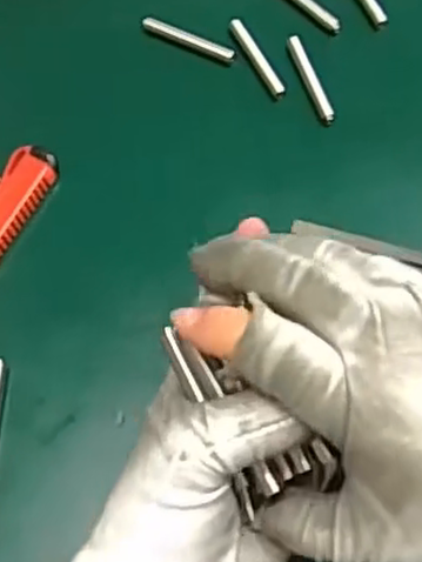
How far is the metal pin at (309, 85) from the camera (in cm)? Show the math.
Edges: (290, 36), (331, 124)
Real span ~ 5.2 cm
Span in pixels = sqrt((331 - 290)**2 + (124 - 36)**2) = 97 px
Focal length ~ 810 px
Distance = focal length * real span / span in pixels = 810 * 5.2 / 97 = 43.4 cm
